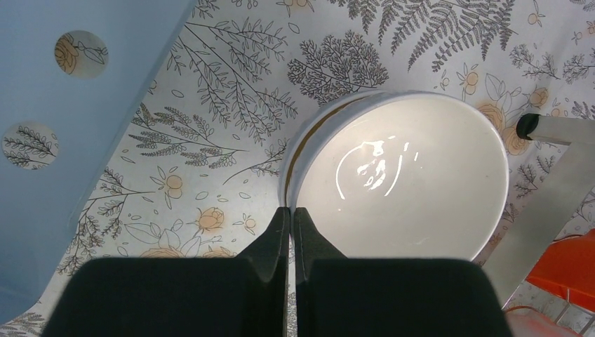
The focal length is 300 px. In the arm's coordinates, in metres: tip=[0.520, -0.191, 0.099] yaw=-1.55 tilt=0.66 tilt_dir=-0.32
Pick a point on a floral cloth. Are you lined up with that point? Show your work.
Floral cloth: pixel (265, 60)
Spot straight below the gripper: (269, 169)
Error right in the picture ≈ -0.001 m
Error up in the picture ≈ 0.077 m
Picture right, in the arm's axes = (cos(yaw), sin(yaw)) = (cos(-1.55), sin(-1.55)) = (0.021, -1.000)
Picture up, in the arm's axes = (-sin(yaw), cos(yaw)) = (1.000, 0.021)
Move = error right × picture right + error up × picture up = -0.001 × (0.021, -1.000) + 0.077 × (1.000, 0.021) = (0.077, 0.003) m
New position = tip + move = (0.520, -0.191) + (0.077, 0.003) = (0.597, -0.188) m
Length of the move = √(0.077² + 0.003²) = 0.077 m
Lined up (within 0.02 m)? 0.077 ≥ 0.02, so no
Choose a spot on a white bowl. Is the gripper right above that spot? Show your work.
White bowl: pixel (397, 177)
Spot straight below the gripper: (269, 169)
Error right in the picture ≈ 0.069 m
Error up in the picture ≈ 0.006 m (measured in the arm's xy plane; from this camera angle, the point appears below the landing spot)
Picture right, in the arm's axes = (cos(yaw), sin(yaw)) = (cos(-1.55), sin(-1.55)) = (0.021, -1.000)
Picture up, in the arm's axes = (-sin(yaw), cos(yaw)) = (1.000, 0.021)
Move = error right × picture right + error up × picture up = 0.069 × (0.021, -1.000) + 0.006 × (1.000, 0.021) = (0.007, -0.069) m
New position = tip + move = (0.520, -0.191) + (0.007, -0.069) = (0.527, -0.260) m
Length of the move = √(0.007² + (-0.069)²) = 0.069 m
Lined up (within 0.02 m)? 0.069 ≥ 0.02, so no
